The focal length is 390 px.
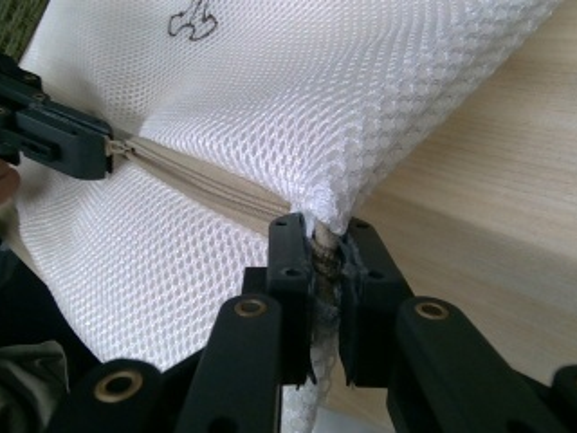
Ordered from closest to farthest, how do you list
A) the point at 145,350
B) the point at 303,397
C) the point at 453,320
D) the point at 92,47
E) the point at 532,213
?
the point at 453,320, the point at 303,397, the point at 532,213, the point at 145,350, the point at 92,47

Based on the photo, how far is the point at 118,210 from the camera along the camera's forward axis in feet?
0.60

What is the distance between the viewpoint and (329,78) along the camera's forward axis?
0.12m

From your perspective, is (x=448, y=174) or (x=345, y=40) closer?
(x=448, y=174)

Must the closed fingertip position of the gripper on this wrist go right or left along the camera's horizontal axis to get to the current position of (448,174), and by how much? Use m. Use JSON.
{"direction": "right", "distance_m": 0.052}

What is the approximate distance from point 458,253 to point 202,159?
0.10 metres

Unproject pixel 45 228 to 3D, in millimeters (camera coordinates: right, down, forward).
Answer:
(-135, 7, 214)

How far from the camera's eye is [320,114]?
0.11m

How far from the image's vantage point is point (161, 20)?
0.23 metres

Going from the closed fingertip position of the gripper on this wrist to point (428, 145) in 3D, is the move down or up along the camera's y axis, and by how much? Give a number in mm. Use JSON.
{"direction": "up", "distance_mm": 34}

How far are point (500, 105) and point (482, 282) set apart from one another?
64 mm

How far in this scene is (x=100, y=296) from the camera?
174 mm

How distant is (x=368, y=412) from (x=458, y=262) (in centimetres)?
5.9

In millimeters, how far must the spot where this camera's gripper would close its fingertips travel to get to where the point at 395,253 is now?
49

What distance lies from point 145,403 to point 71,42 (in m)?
0.29

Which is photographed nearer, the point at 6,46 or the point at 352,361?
the point at 352,361

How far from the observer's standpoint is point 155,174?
0.584 ft

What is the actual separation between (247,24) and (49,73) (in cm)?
16.0

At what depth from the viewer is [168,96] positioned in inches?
8.25

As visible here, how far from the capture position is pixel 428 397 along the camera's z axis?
0.05 meters

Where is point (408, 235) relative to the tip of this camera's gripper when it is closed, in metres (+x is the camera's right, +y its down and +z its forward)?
(0.038, 0.000, 0.034)

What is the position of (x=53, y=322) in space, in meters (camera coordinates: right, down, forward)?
(-0.243, 0.109, 0.396)

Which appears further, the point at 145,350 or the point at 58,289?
the point at 58,289

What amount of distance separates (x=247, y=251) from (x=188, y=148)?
0.180 ft

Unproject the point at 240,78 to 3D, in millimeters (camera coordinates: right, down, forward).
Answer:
(-23, -66, 186)

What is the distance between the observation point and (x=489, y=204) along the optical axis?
13.5 cm

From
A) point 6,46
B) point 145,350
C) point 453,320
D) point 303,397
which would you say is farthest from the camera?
point 6,46
